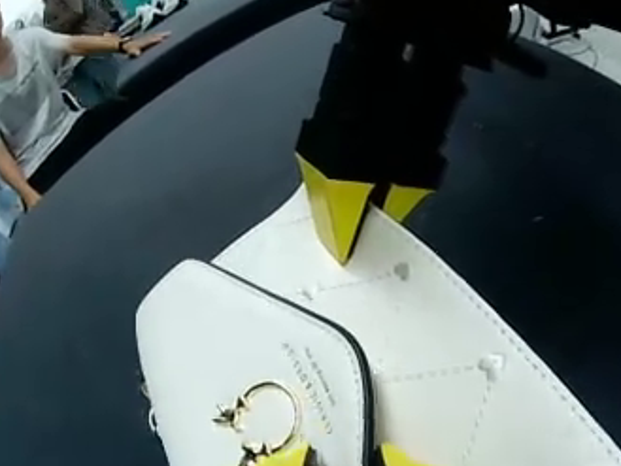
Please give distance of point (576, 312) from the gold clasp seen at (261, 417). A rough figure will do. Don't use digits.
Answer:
Fourteen centimetres
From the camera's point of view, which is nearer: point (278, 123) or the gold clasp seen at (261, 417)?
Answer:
The gold clasp seen at (261, 417)
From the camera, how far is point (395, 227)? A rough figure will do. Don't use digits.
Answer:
Fifteen centimetres
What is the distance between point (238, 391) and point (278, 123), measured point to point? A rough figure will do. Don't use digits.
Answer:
Twenty-seven centimetres
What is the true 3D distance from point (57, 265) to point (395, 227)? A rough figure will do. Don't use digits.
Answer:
Forty centimetres
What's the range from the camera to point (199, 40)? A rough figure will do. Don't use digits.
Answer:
Eighty-nine centimetres
